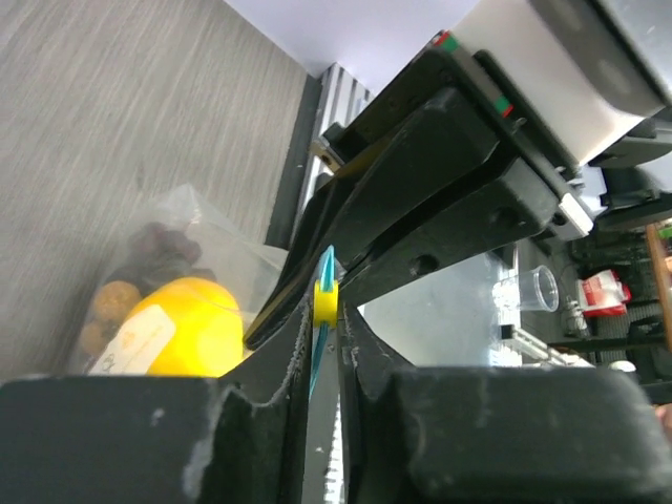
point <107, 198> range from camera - 376 mm
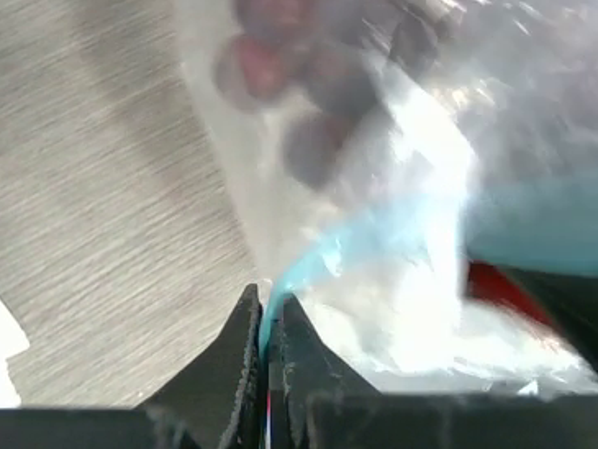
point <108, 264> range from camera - 303 mm
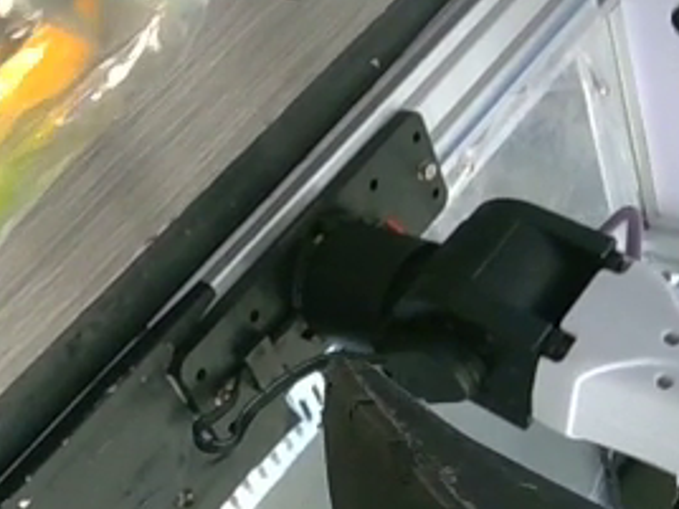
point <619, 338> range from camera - 399 mm
